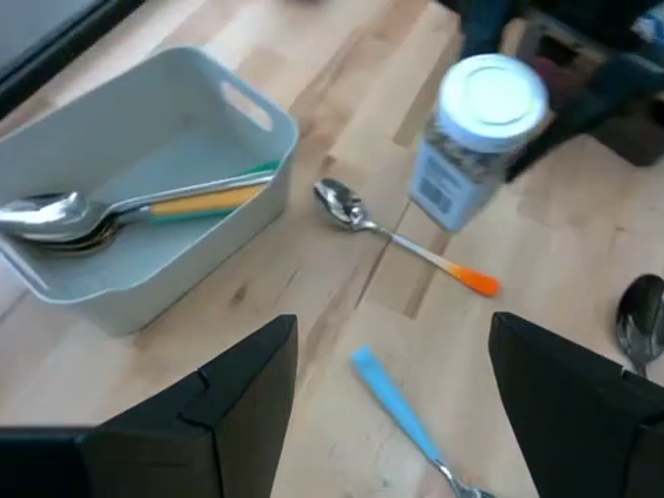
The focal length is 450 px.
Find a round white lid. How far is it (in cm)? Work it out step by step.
Pixel: (493, 91)
Edges: (439, 103), (547, 103)
Span in pixels = 547 - 439 = 108 px
Physical span ≈ 4.7 cm
Depth = focal length · physical span / span in pixels = 450 · 4.7 / 108 = 19.6 cm
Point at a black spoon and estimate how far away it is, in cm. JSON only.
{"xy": [643, 323], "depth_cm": 33.7}
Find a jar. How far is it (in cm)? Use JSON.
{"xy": [486, 118], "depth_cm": 19.3}
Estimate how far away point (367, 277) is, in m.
0.357
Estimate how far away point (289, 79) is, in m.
0.452
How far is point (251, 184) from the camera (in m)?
0.351
